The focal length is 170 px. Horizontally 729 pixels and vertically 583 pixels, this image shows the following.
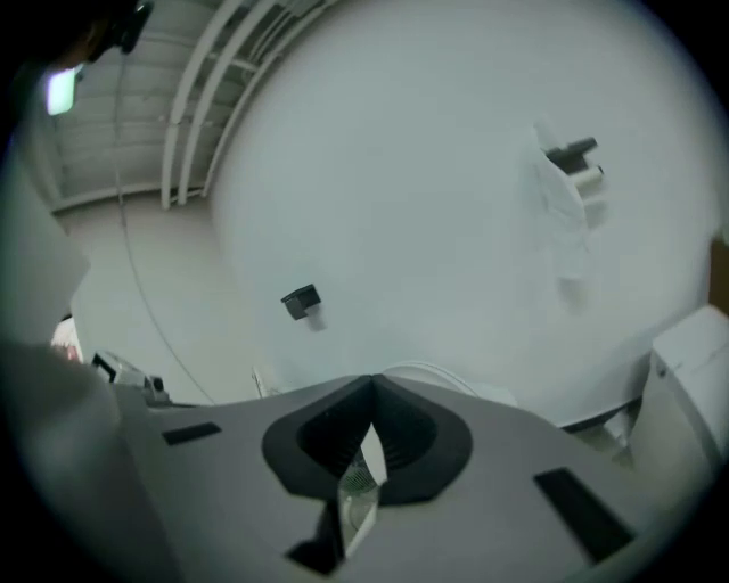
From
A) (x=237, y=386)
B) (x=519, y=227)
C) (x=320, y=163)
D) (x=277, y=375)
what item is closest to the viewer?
(x=519, y=227)

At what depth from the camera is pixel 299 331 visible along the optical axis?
3.410 feet

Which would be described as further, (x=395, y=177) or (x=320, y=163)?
(x=320, y=163)

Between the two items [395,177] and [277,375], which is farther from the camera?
[277,375]

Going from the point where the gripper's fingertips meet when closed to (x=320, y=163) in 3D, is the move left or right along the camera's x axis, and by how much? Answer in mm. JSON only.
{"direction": "left", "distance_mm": 194}

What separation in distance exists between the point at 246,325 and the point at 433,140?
6.252 feet

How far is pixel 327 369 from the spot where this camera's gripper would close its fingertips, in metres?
1.045

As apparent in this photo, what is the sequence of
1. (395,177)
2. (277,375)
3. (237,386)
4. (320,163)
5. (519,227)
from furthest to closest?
(277,375)
(237,386)
(320,163)
(395,177)
(519,227)

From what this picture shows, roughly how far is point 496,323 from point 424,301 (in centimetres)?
25.7

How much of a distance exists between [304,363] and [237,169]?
1535 mm

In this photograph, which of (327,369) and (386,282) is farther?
(327,369)

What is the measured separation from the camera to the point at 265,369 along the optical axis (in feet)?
4.764

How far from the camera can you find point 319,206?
0.684 meters

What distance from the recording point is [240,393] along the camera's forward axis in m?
1.213

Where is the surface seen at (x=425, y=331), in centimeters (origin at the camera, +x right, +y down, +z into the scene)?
(21.6, 15.6, 62.3)

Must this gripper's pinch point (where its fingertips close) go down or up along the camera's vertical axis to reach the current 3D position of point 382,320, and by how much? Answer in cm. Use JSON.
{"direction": "down", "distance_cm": 7.1}

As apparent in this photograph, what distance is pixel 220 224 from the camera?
1.267 meters

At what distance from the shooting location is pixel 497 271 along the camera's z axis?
17.56 inches

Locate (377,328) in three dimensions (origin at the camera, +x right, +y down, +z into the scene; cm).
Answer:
(4.0, 16.3, 73.0)

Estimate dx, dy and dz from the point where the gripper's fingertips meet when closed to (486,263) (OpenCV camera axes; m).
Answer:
(0.365, -0.135, 0.349)

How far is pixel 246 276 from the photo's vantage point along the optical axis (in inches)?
47.07

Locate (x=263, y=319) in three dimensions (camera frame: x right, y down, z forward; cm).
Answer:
(-84.3, 23.1, 125.1)

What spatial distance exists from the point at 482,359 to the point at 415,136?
0.799m

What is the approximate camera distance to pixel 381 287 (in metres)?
0.660

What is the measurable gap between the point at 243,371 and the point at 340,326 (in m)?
1.256

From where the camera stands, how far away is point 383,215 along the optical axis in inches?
22.39

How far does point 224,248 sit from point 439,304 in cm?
181.1
